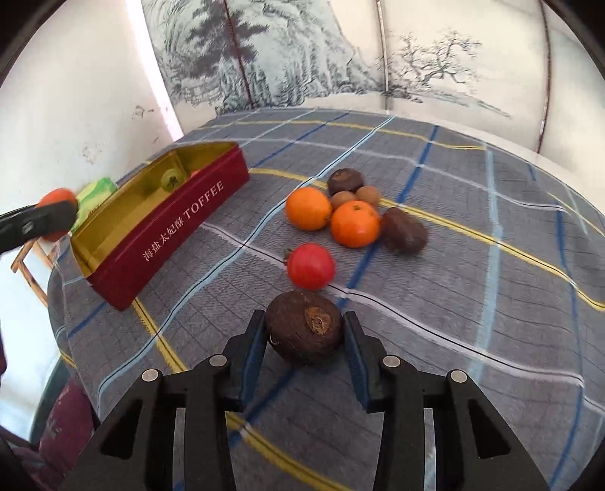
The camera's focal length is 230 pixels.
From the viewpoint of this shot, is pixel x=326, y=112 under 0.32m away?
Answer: No.
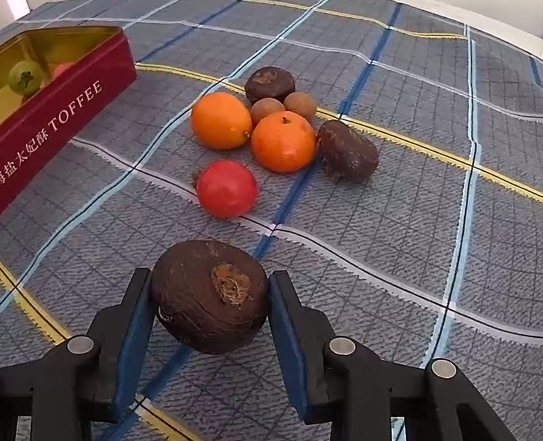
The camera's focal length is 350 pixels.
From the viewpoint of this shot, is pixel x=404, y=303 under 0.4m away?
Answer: Yes.
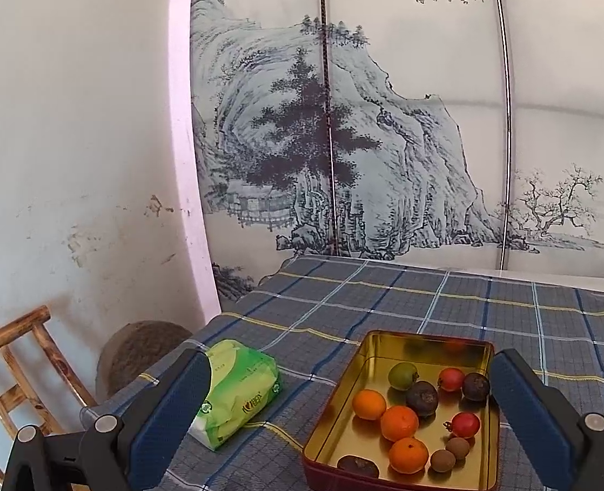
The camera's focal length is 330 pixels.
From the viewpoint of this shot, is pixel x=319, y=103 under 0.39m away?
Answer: No.
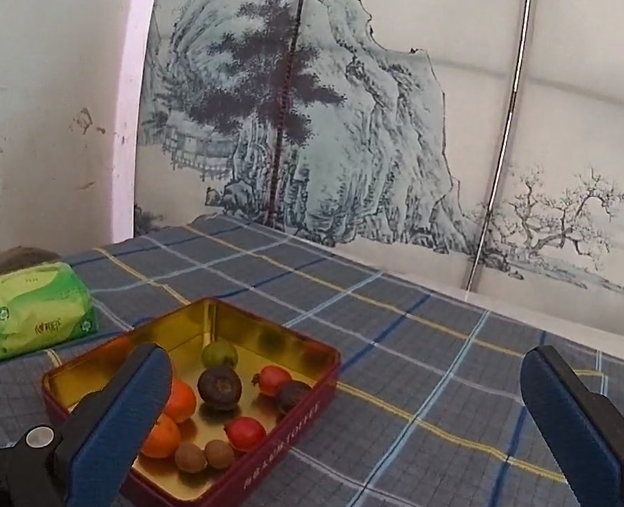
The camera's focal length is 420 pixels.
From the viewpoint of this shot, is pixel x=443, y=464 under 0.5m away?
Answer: Yes.
